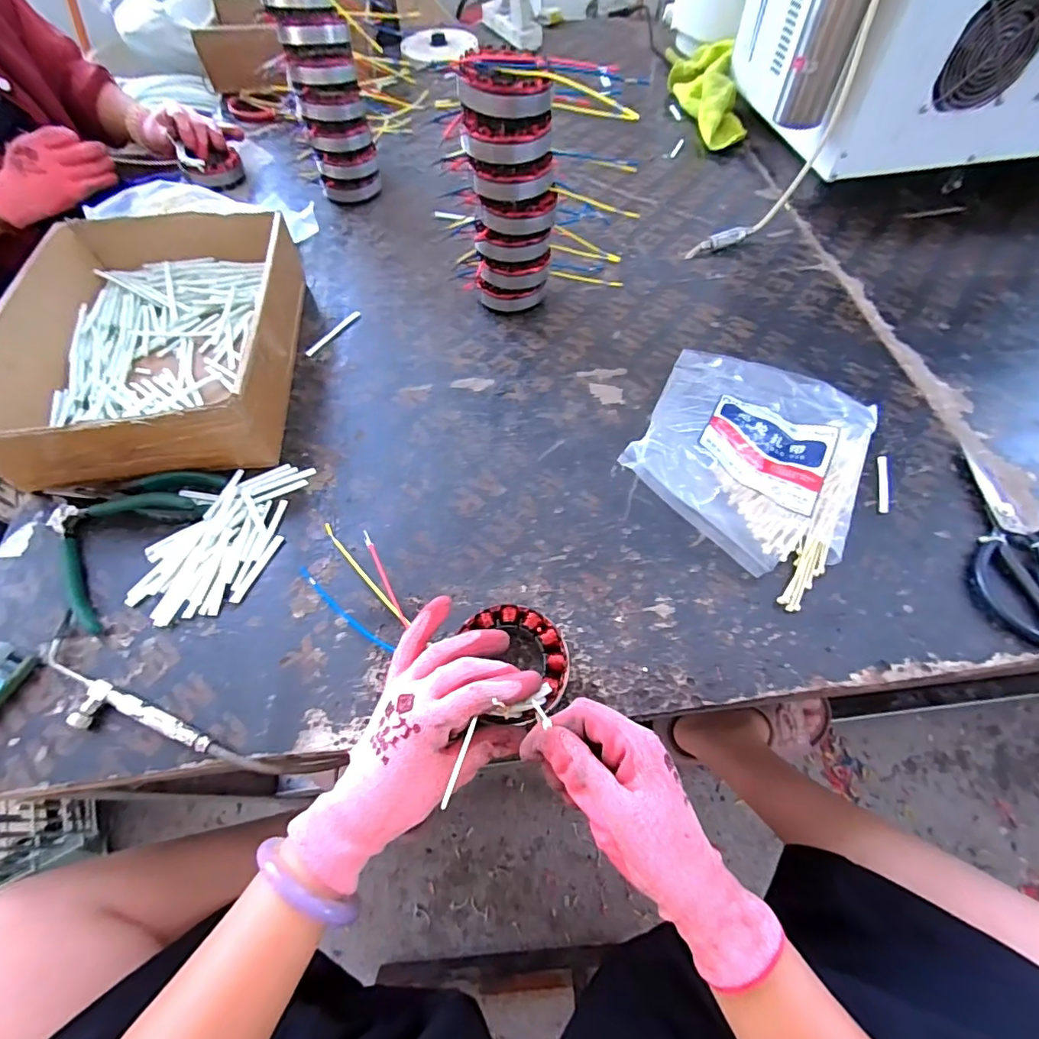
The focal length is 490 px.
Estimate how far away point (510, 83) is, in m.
0.428
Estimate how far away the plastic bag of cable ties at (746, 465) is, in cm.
45.9
